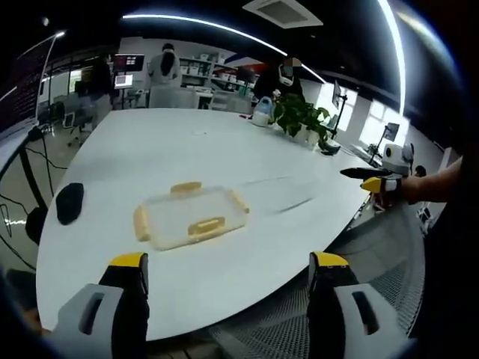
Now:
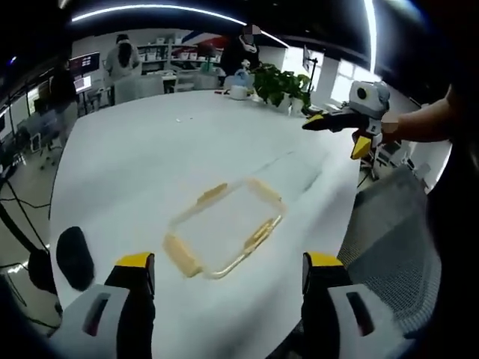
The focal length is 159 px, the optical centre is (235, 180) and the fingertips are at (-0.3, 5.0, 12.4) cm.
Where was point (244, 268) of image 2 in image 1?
[185, 250]
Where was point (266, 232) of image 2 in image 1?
[215, 229]
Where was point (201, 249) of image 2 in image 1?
[158, 224]
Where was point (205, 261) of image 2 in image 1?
[156, 234]
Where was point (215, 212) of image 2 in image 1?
[183, 204]
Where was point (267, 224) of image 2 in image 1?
[216, 220]
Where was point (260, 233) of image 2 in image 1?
[207, 226]
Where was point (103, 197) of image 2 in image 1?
[107, 172]
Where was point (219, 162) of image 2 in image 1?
[209, 170]
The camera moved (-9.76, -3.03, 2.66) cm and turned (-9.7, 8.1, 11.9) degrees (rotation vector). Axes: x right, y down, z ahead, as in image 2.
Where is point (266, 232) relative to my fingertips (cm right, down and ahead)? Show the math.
Match in image 1: (215, 229)
Lens distortion: small
Corrected for the turn = (215, 229) rotated by (9.7, -8.1, -11.9) degrees = (201, 207)
Disparity in x = 201 - 266 = -65 px
Pixels from centre = 201 - 235 = -34 px
Depth = (focal length * move right - pixels from centre * move ahead) / disparity = (159 * (-9.76) - (-34) * 2.66) / (-65) = (-1551.84 - (-90.44)) / (-65) = -1461.4 / (-65) = 22.5 cm
Right of the camera: about 4.5 cm
Down from the camera: about 7.8 cm
Offset = (right, down, depth) - fingertips = (4.5, 7.8, 22.5) - (-0.3, 5.0, 12.4) = (4.8, 2.8, 10.1) cm
If I closed now, would that point be between the fingertips? no
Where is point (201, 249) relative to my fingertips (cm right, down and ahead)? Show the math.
Match in image 1: (158, 224)
Lens distortion: too large to triangulate
Depth by eye: about 19.7 cm
Right of the camera: about -4.6 cm
Down from the camera: about 9.2 cm
Offset = (right, down, depth) - fingertips = (-4.6, 9.2, 19.7) - (-0.3, 5.0, 12.4) = (-4.3, 4.2, 7.3) cm
If I closed now, would that point be between the fingertips? no
